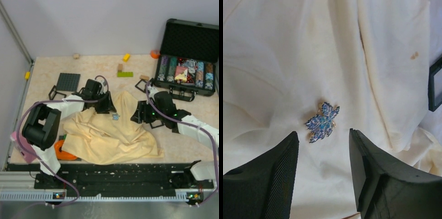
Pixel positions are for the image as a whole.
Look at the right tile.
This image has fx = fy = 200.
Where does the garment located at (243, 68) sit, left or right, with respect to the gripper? left
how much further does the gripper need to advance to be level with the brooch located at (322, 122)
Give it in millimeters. approx. 28 mm
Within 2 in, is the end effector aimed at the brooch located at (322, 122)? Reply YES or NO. YES
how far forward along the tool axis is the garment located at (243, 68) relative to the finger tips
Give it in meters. approx. 0.014 m
